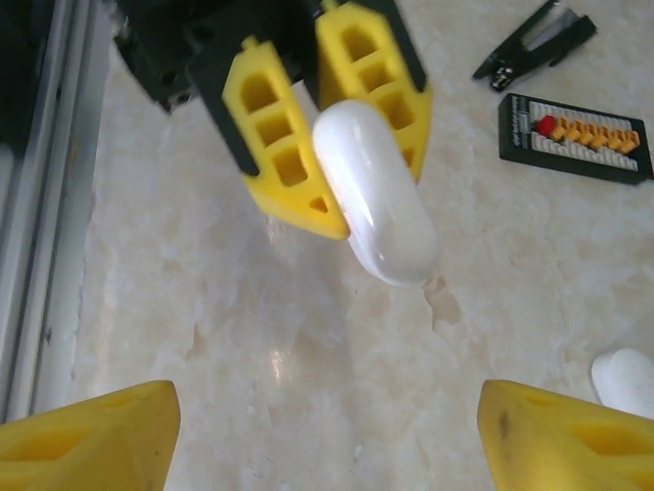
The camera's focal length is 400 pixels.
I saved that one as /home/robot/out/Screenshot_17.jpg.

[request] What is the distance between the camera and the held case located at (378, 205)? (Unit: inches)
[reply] 4.4 inches, roughly.
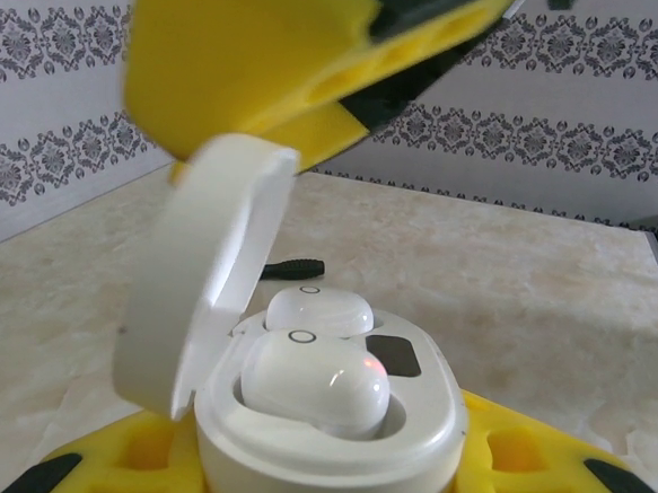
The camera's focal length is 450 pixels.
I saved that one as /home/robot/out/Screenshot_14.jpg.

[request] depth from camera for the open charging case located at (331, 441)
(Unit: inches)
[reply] 2.0 inches from the camera.
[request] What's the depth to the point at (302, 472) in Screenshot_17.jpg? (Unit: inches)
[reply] It's roughly 10.7 inches from the lens.
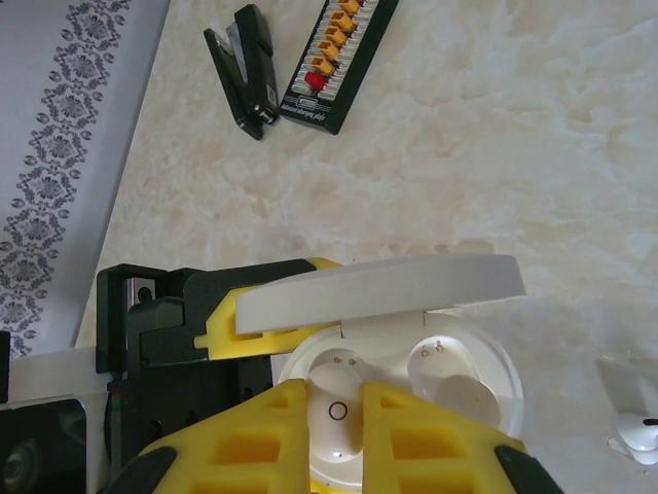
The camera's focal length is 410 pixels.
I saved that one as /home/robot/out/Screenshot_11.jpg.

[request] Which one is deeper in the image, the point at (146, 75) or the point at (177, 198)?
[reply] The point at (146, 75), it's more distant.
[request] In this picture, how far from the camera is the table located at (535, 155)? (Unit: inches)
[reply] 10.0 inches, roughly.
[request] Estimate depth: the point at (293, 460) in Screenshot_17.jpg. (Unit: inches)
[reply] It's 10.7 inches away.
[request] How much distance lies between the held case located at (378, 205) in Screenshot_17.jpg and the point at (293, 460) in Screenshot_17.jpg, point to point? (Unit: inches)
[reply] Approximately 9.0 inches.
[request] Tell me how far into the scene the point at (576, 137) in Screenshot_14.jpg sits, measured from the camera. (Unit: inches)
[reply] I'd estimate 24.6 inches.
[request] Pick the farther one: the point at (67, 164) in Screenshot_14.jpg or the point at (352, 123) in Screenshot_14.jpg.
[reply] My answer is the point at (67, 164) in Screenshot_14.jpg.
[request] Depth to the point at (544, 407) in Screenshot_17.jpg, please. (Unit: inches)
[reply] That's 3.0 inches.
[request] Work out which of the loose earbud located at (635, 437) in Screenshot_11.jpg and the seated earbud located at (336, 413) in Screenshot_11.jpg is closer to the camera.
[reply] The nearer one is the seated earbud.
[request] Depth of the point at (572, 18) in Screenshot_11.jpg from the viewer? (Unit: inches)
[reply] The point at (572, 18) in Screenshot_11.jpg sits about 10.1 inches away.
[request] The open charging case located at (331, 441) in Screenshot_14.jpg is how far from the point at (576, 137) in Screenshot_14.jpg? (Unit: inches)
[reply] About 27.4 inches, straight-line.
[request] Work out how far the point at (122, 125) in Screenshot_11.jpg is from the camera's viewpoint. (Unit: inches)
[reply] 24.6 inches or so.
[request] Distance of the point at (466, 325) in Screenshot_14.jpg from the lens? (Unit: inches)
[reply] Approximately 15.9 inches.
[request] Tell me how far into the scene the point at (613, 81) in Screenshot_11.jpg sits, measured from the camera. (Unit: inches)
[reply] 9.3 inches or so.
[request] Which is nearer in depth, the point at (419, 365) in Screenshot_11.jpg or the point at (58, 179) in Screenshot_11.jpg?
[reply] Closer: the point at (419, 365) in Screenshot_11.jpg
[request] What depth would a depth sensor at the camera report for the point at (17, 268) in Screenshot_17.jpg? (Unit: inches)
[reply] It's roughly 11.6 inches from the lens.
